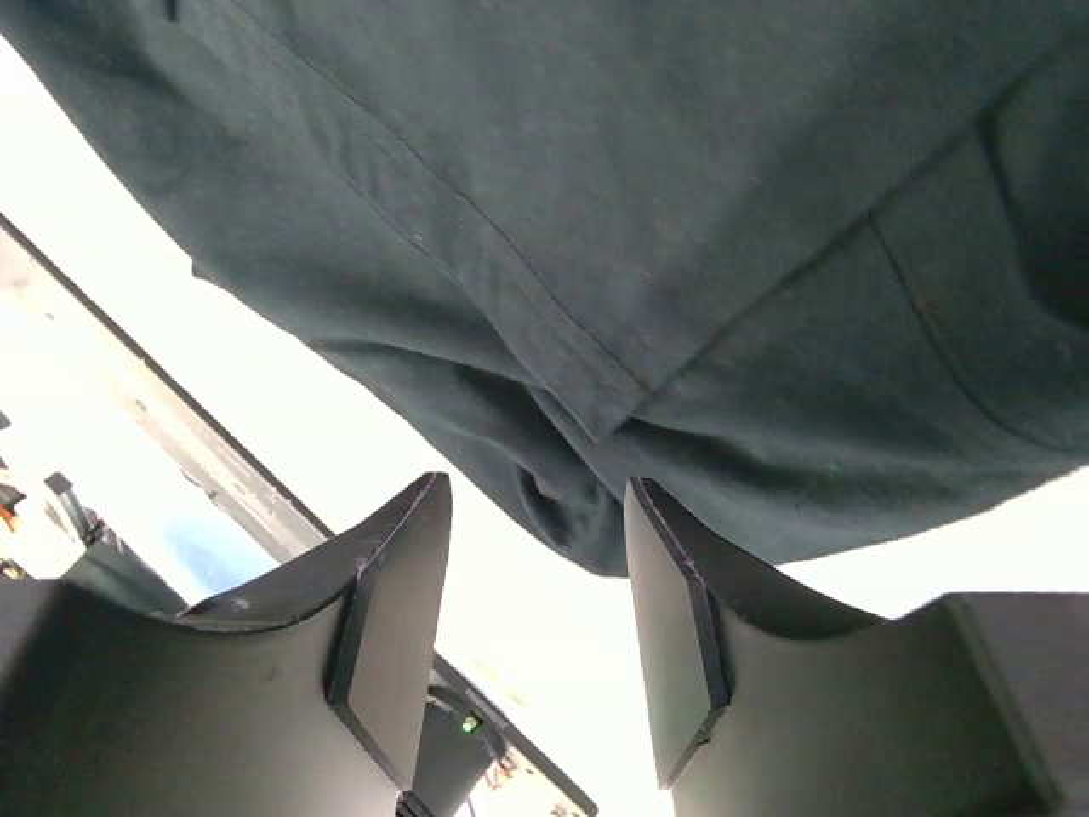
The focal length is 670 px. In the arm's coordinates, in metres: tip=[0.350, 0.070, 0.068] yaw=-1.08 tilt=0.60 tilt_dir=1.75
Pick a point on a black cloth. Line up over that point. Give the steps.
Black cloth: pixel (746, 254)
Going straight down, the gripper lands at: (626, 387)
Gap right in the image ≈ 0.022 m
Gap up in the image ≈ 0.043 m
Image right, in the arm's axes = (cos(yaw), sin(yaw)) = (cos(-1.08), sin(-1.08)) = (0.471, -0.882)
Image up, in the arm's axes = (-sin(yaw), cos(yaw)) = (0.882, 0.471)
Move = gap right × image right + gap up × image up = 0.022 × (0.471, -0.882) + 0.043 × (0.882, 0.471) = (0.048, 0.001) m
Target = tip + move = (0.350, 0.070) + (0.048, 0.001) = (0.398, 0.071) m
Length of the move = √(0.048² + 0.001²) = 0.048 m
Lined up already (within 0.02 m)? 0.048 ≥ 0.02, so no
